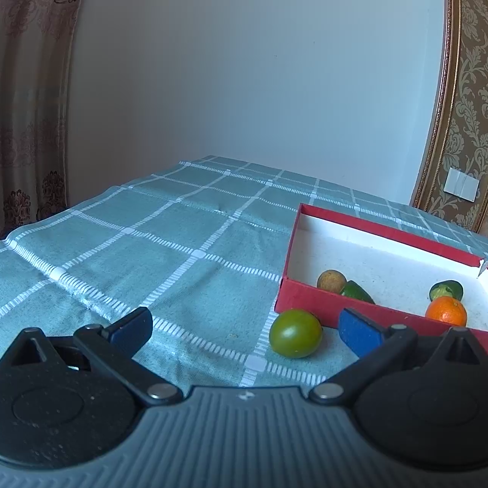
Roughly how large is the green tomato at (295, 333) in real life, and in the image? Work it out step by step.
Physical size ~ 3.2 cm
Opposite edges: (284, 356), (307, 311)
Size in the image = sqrt((307 - 284)**2 + (356 - 311)**2) = 51 px
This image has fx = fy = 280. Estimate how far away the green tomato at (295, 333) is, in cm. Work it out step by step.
Distance = focal length * physical size / size in the image = 280 * 3.2 / 51 = 17.6 cm
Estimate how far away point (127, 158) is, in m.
0.873
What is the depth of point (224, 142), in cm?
85.2
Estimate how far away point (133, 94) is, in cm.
77.9
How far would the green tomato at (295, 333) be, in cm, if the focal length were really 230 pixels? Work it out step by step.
Distance = focal length * physical size / size in the image = 230 * 3.2 / 51 = 14.4 cm
